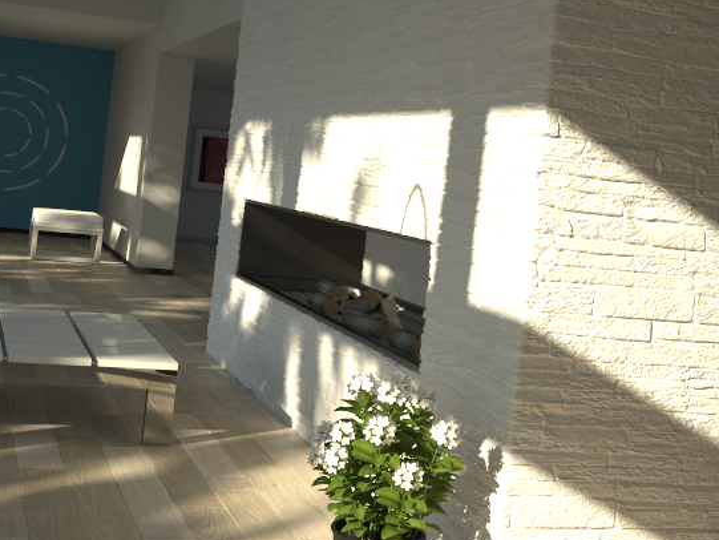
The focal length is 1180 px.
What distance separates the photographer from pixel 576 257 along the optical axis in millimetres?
3076

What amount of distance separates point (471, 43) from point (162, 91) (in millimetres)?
7209

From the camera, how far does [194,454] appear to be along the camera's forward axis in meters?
4.32

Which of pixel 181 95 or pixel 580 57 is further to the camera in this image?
pixel 181 95

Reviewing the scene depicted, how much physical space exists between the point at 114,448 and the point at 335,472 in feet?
5.27

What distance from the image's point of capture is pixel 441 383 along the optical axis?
3497 mm

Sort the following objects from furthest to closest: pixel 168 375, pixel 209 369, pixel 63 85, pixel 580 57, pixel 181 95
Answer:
pixel 63 85, pixel 181 95, pixel 209 369, pixel 168 375, pixel 580 57

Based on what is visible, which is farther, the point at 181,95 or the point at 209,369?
the point at 181,95

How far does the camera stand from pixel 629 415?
3.18m

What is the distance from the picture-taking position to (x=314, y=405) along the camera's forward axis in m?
4.66

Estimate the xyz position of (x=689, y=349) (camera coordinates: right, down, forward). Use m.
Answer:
(0.89, 0.21, 3.21)

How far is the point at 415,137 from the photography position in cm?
384

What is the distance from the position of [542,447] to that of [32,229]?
8776mm

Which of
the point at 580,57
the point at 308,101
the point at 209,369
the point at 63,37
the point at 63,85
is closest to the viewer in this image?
the point at 580,57

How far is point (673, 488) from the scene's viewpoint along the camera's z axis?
10.6 feet

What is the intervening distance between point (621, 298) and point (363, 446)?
792 mm

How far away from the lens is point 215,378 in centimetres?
583

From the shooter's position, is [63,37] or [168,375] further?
[63,37]

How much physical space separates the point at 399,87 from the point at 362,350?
0.93 metres

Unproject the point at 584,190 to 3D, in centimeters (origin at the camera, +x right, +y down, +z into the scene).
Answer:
(58, -21, 306)

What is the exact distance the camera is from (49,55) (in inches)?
522

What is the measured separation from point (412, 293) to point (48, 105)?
235 inches

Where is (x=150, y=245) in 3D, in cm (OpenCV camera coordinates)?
(-184, -22, 1043)
